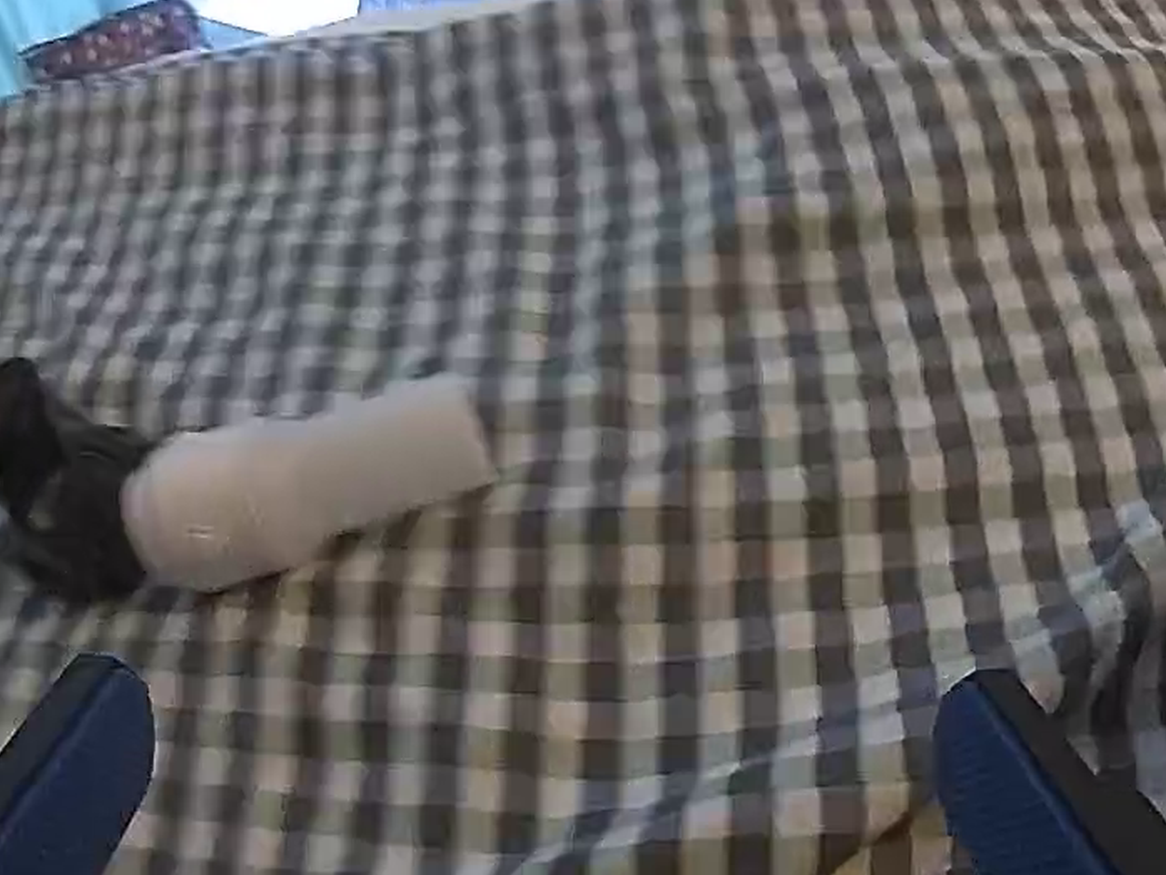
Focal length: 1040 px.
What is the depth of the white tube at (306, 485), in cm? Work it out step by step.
Actual size ≈ 3.4 cm
Endpoints: (287, 421), (324, 544)
Size in the image = √((324 − 287)² + (544 − 421)²) = 128 px
Distance from the camera = focal length × actual size ÷ size in the image = 1040 × 3.4 ÷ 128 = 27.6 cm
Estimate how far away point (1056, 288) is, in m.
0.287
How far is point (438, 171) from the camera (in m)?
0.388
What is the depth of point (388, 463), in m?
0.270
